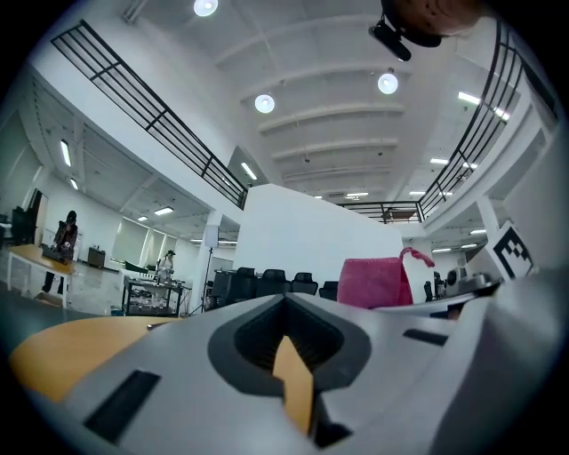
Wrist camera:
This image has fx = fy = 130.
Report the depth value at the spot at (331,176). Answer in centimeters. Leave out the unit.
572.8
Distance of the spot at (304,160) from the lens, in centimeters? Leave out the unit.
530.9
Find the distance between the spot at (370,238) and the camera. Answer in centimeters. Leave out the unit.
246.5
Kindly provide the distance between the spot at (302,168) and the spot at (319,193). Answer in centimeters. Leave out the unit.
146.7
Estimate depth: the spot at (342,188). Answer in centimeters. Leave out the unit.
615.4
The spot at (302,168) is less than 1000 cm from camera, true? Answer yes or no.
yes
